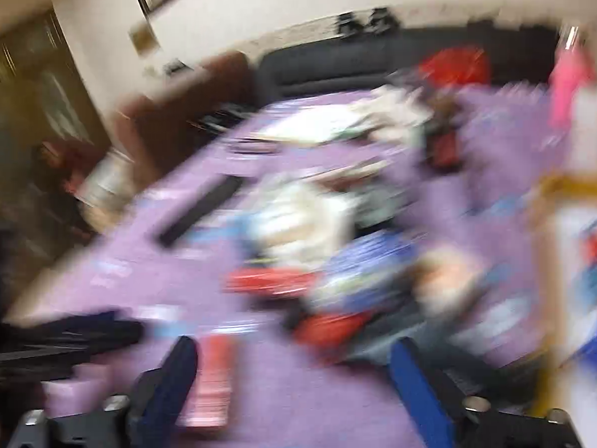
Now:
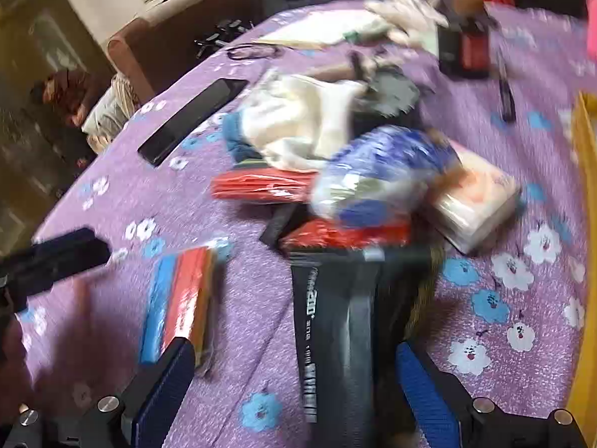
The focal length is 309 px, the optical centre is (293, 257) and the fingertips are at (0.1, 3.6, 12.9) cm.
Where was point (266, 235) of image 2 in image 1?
[279, 324]
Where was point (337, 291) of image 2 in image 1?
[341, 365]
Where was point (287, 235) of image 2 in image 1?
[297, 325]
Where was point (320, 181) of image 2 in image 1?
[320, 281]
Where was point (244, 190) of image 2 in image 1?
[257, 287]
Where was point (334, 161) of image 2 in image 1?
[332, 265]
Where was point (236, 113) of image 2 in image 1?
[246, 216]
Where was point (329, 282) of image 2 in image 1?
[333, 359]
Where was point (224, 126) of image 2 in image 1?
[234, 226]
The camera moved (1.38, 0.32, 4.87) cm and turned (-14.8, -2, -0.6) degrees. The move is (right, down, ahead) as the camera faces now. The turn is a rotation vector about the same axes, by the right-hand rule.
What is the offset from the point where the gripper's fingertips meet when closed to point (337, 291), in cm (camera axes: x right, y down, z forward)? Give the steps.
Match in image 1: (341, 365)
Lens distortion: too large to triangulate
Estimated depth ≈ 11.3 cm
Right of the camera = (x − centre x) × depth / focal length = (337 − 293) × 11.3 / 309 = 1.6 cm
Down from the camera = (y − centre y) × depth / focal length = (291 − 257) × 11.3 / 309 = 1.2 cm
Offset = (right, down, depth) − fingertips = (1.6, 1.2, 11.3) − (0.1, 3.6, 12.9) = (1.5, -2.4, -1.6) cm
Would closing now pinch that exact spot? no
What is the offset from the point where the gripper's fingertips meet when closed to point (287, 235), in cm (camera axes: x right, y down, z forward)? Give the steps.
Match in image 1: (297, 325)
Lens distortion: small
Without the rotation = (297, 325) rotated by (14.8, 2, 0.6) degrees = (307, 244)
Parallax in x = 307 − 287 = 20 px
Pixels from centre = 307 − 293 = 14 px
Depth = (focal length × move right − pixels from centre × move ahead) / parallax = (309 × 1.38 − 14 × 4.87) / 20 = (426.42 − 68.18) / 20 = 358.24 / 20 = 17.9 cm
Right of the camera = (x − centre x) × depth / focal length = (287 − 293) × 17.9 / 309 = -0.3 cm
Down from the camera = (y − centre y) × depth / focal length = (235 − 257) × 17.9 / 309 = -1.3 cm
Offset = (right, down, depth) − fingertips = (-0.3, -1.3, 17.9) − (0.1, 3.6, 12.9) = (-0.4, -4.9, 5.0) cm
Would closing now pinch that exact spot? no
